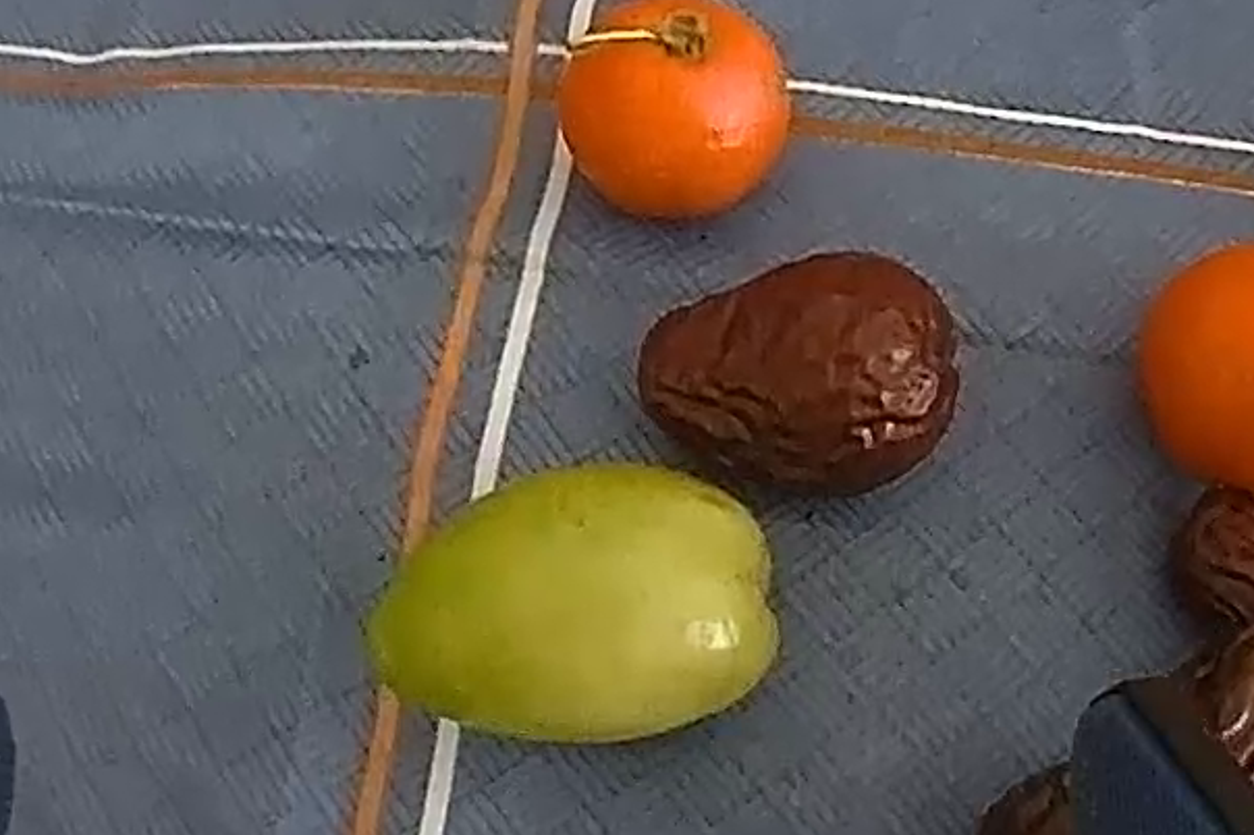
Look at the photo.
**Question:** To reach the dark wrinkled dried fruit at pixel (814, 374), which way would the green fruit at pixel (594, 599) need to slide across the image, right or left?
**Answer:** Right

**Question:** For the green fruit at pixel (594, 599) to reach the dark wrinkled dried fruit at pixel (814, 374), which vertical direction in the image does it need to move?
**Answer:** Up

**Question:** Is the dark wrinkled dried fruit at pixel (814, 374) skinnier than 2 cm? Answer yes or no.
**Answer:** No

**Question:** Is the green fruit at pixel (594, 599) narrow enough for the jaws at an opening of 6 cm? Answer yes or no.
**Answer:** Yes

